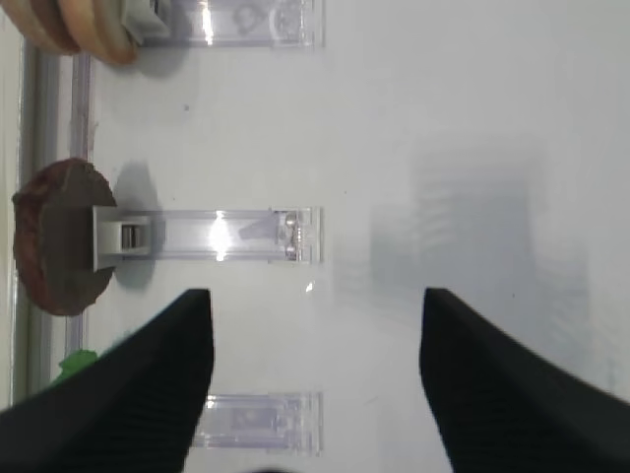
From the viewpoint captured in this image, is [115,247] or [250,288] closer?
[115,247]

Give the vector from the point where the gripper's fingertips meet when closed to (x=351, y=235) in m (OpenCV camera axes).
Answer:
(0.024, -0.016, 0.209)

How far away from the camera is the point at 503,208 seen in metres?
0.326

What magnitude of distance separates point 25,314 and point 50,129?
13.0 centimetres

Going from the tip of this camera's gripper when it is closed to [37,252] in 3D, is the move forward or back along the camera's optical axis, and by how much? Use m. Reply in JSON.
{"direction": "forward", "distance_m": 0.124}

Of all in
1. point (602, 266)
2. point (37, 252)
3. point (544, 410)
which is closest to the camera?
point (544, 410)

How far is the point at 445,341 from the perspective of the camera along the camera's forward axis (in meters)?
0.102

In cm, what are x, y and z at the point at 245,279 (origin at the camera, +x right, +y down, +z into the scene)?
(-5.0, 4.1, 33.5)

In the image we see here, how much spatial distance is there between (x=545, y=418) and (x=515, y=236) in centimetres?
28.0

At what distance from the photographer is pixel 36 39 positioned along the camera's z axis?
0.270 metres

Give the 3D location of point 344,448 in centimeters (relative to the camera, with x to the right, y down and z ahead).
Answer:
(1.8, 15.5, 33.0)

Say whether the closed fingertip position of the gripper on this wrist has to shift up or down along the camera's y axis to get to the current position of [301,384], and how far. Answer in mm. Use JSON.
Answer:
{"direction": "down", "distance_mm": 87}

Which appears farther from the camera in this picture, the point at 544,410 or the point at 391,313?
the point at 391,313

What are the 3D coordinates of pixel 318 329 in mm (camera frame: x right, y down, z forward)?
(1, 75, 332)

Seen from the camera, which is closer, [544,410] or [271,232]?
[544,410]

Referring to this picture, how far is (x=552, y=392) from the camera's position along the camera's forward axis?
0.073 metres

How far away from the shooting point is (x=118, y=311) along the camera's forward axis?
0.340 meters

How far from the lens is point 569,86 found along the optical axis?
0.324 m

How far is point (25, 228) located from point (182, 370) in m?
0.191

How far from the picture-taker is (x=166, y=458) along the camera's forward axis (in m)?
0.089

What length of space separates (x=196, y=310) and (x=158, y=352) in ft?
0.063

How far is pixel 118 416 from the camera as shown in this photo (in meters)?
0.067

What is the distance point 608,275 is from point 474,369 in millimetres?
286

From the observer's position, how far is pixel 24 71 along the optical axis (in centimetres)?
33.0

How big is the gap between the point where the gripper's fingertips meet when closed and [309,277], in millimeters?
210

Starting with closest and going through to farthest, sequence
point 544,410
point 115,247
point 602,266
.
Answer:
point 544,410, point 115,247, point 602,266
